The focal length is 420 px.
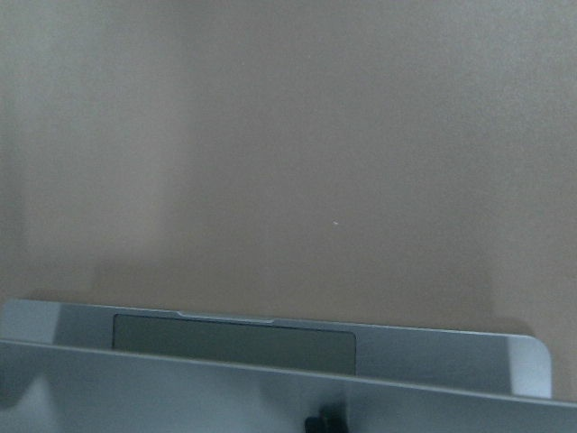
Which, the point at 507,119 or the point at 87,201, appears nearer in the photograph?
the point at 507,119

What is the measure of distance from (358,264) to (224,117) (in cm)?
11.9

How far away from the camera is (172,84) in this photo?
264mm

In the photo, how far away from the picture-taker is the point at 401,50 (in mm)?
227

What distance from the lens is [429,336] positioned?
0.209m

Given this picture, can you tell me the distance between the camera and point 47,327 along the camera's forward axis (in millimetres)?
274

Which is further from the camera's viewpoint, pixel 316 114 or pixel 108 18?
pixel 108 18

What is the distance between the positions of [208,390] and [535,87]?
219mm

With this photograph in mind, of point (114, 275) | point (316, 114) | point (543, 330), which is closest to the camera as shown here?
point (543, 330)

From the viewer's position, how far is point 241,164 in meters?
0.249

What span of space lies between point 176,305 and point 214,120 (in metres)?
0.116

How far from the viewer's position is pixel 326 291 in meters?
0.231

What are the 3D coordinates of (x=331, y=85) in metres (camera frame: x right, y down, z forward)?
(0.024, -0.074, 0.236)

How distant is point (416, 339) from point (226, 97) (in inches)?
6.86

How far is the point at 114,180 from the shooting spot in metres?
0.273

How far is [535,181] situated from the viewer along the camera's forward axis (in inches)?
8.12

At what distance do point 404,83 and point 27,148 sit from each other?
25.8cm

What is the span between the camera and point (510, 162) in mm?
210

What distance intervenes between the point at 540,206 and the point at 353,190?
92 millimetres

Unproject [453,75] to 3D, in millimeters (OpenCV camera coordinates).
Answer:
(87, -74, 219)

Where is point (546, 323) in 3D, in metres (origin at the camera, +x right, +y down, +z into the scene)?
(0.125, 0.053, 0.201)

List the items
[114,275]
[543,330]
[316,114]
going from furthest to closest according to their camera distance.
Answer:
1. [114,275]
2. [316,114]
3. [543,330]

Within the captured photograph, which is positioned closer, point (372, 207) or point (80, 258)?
point (372, 207)
